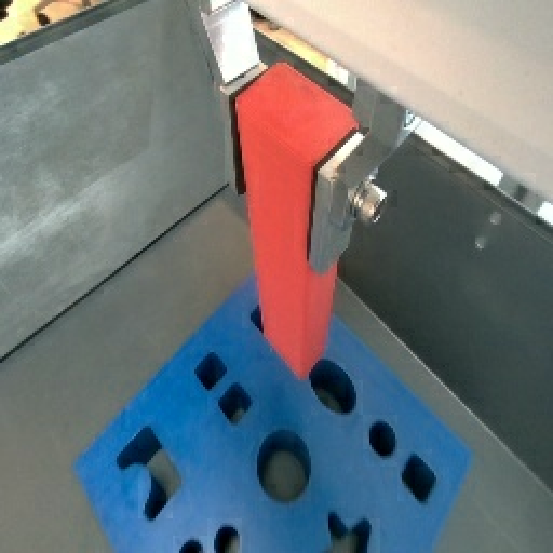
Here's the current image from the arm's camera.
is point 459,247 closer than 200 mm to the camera no
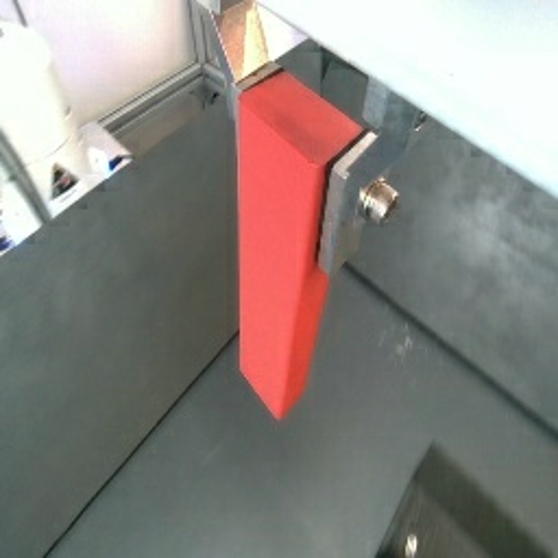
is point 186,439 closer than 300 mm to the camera no
